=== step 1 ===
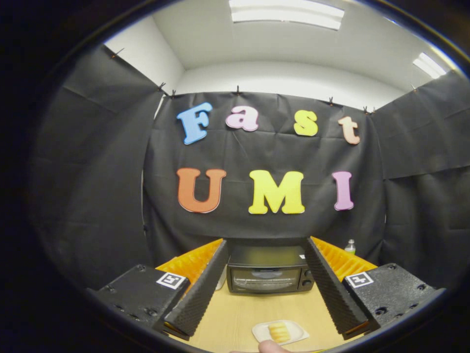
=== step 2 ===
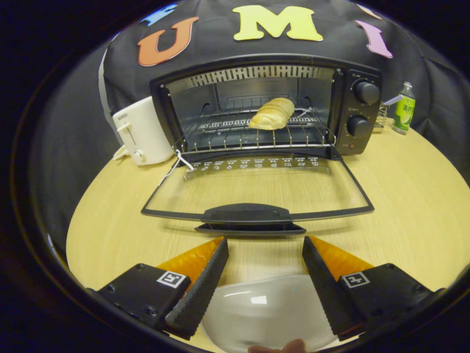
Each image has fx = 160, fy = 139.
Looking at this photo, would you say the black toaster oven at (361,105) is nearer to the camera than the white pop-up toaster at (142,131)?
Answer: yes
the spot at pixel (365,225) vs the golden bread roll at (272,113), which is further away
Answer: The golden bread roll at (272,113), it's more distant.
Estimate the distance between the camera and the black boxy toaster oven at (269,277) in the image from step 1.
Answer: It's roughly 44.1 centimeters from the lens.
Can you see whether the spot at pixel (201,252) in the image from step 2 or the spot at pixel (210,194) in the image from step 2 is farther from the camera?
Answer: Farther: the spot at pixel (210,194) in the image from step 2
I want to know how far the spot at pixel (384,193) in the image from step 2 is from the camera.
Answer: The camera is 14.9 centimeters from the spot at pixel (384,193) in the image from step 2.
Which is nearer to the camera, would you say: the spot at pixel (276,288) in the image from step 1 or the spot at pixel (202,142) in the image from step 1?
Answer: The spot at pixel (276,288) in the image from step 1 is the nearer one.
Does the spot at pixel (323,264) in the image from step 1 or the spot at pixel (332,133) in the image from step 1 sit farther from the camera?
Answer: The spot at pixel (332,133) in the image from step 1 is the more distant one.
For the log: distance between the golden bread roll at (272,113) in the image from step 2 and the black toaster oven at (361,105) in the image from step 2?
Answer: It comes to 13.3 centimeters.
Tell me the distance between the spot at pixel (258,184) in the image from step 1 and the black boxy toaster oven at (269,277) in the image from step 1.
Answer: They're about 62.7 centimeters apart.
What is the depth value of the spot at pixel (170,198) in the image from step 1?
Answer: Estimated at 92.2 centimeters.
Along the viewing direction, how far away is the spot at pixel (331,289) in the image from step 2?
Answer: Its depth is about 5.2 centimeters.
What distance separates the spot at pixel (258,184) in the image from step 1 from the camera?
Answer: It's 96.0 centimeters away.
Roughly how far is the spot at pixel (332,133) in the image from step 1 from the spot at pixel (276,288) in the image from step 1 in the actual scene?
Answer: Around 122.5 centimeters, point to point.
